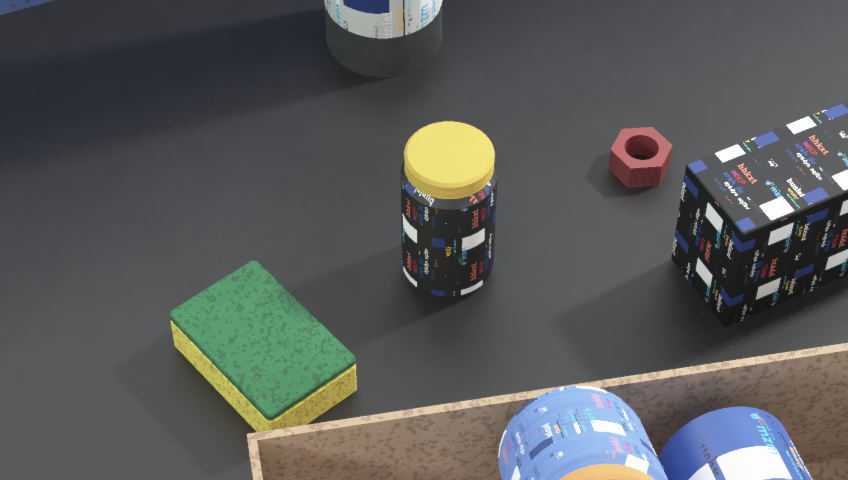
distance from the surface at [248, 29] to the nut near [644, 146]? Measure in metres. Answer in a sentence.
It's about 0.321 meters.

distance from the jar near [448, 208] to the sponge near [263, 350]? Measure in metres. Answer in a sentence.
It's about 0.148 meters.

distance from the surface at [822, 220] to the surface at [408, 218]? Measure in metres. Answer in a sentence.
It's about 0.266 meters.

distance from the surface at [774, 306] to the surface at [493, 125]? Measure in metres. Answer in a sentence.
It's about 0.250 meters.

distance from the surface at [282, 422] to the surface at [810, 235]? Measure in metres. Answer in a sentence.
It's about 0.360 meters.

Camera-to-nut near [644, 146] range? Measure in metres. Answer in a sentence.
I'd say 1.307 meters.

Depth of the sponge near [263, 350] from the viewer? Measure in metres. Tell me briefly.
1.157 meters or so.

